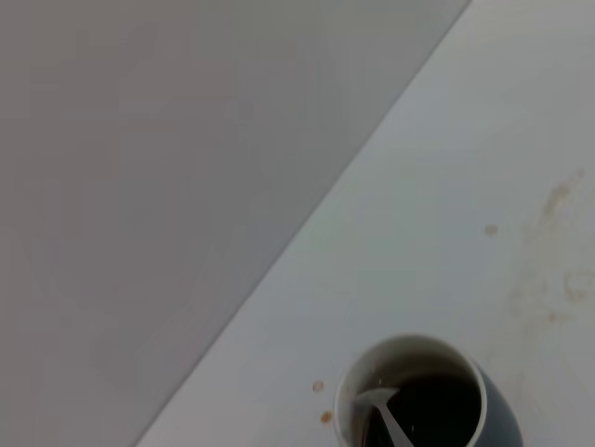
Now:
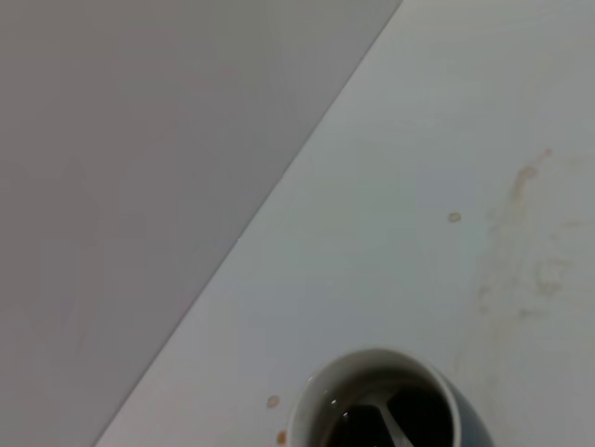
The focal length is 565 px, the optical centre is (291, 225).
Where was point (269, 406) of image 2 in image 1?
[314, 390]
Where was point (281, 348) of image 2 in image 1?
[326, 341]
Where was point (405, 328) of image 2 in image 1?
[441, 327]
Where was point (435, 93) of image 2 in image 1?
[478, 116]
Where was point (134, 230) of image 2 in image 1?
[201, 229]
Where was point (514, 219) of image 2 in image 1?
[547, 233]
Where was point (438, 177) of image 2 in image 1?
[477, 193]
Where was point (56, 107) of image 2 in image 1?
[146, 119]
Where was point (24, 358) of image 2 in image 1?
[106, 333]
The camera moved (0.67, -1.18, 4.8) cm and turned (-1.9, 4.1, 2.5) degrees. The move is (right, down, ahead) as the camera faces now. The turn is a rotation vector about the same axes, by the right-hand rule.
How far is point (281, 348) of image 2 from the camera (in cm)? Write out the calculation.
In image 1: (326, 341)
Lens distortion: small
With the camera's turn undone = (326, 341) rotated by (1.9, -4.1, -2.5) degrees = (290, 321)
Shift in y = 321 - 348 = -27 px
Pixels from centre = 321 - 225 = 96 px
Depth = (focal length * move down - pixels from centre * move ahead) / shift = (565 * (-1.18) - 96 * 4.8) / (-27) = (-666.7 - 460.8) / (-27) = -1127.5 / (-27) = 41.8 cm
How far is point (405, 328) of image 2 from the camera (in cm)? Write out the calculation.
In image 1: (441, 327)
Lens distortion: small
With the camera's turn undone = (441, 327) rotated by (1.9, -4.1, -2.5) degrees = (402, 301)
Shift in y = 301 - 328 = -27 px
Pixels from centre = 301 - 225 = 76 px
Depth = (focal length * move down - pixels from centre * move ahead) / shift = (565 * (-1.18) - 76 * 4.8) / (-27) = (-666.7 - 364.8) / (-27) = -1031.5 / (-27) = 38.2 cm
